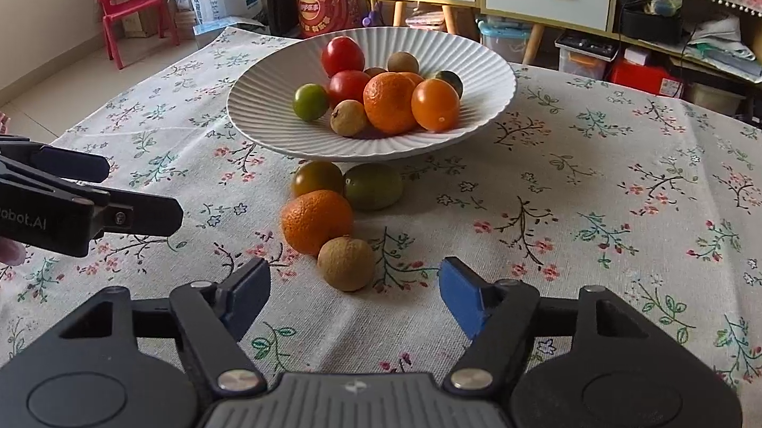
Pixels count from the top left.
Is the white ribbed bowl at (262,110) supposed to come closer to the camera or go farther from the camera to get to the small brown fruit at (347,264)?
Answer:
closer
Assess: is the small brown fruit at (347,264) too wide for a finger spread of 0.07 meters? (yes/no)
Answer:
no
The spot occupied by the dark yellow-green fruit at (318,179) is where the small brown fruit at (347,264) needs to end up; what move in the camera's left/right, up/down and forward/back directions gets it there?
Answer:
left 0.017 meters / up 0.038 meters / forward 0.050 meters
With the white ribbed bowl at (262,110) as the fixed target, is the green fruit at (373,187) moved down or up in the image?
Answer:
up
